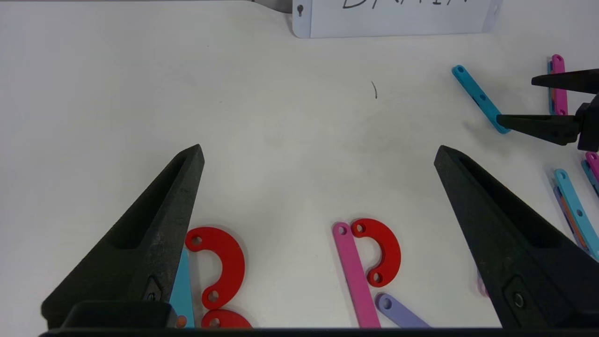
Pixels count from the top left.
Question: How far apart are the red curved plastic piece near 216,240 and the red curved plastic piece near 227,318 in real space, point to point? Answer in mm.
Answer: 66

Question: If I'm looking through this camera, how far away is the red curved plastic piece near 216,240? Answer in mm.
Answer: 274

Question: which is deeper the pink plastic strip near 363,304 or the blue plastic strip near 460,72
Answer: blue plastic strip

